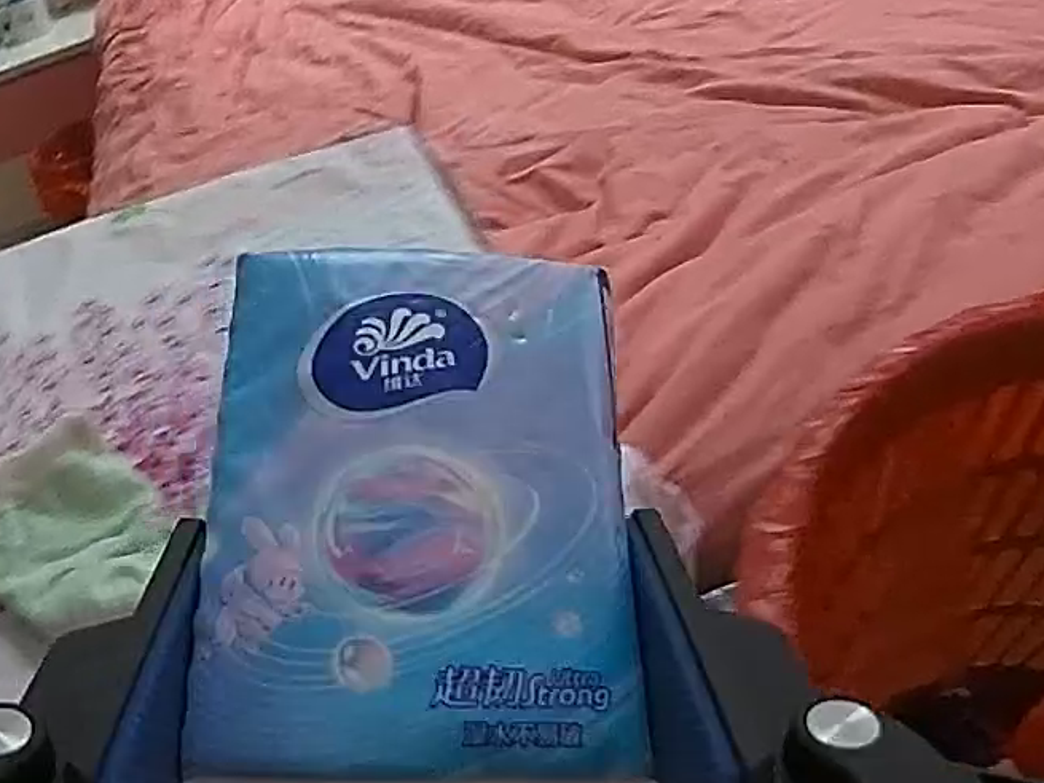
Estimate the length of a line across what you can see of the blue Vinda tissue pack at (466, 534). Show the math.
Physical size ≈ 4.6 cm
Edges: (206, 529), (626, 538)
Size in pixels = √((626 - 206)² + (538 - 529)²) = 420 px
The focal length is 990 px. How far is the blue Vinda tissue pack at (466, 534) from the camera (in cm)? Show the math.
Distance from the camera = focal length × physical size / size in pixels = 990 × 4.6 / 420 = 10.8 cm
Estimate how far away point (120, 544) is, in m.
0.308
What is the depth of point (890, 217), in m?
0.796
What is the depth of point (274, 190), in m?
0.523
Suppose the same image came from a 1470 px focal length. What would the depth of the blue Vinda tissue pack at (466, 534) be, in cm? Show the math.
Distance from the camera = focal length × physical size / size in pixels = 1470 × 4.6 / 420 = 16.1 cm
